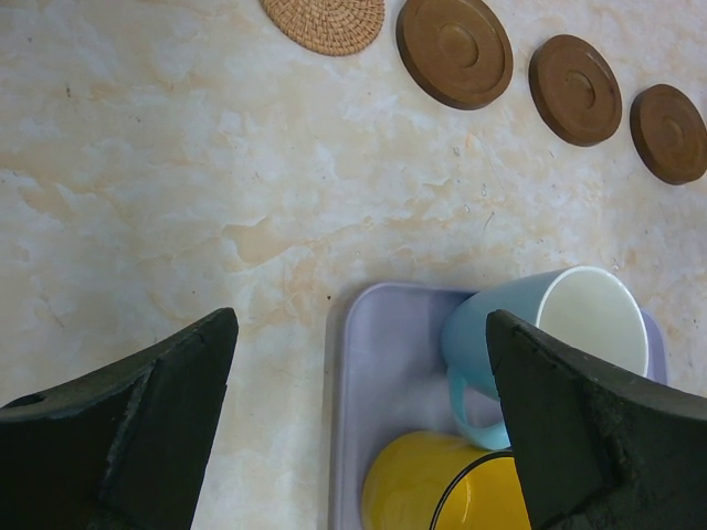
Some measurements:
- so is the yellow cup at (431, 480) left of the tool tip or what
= no
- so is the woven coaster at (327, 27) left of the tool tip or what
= yes
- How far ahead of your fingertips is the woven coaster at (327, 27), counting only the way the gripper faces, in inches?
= 10.0
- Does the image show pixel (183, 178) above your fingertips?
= yes
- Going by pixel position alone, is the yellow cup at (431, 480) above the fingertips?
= no
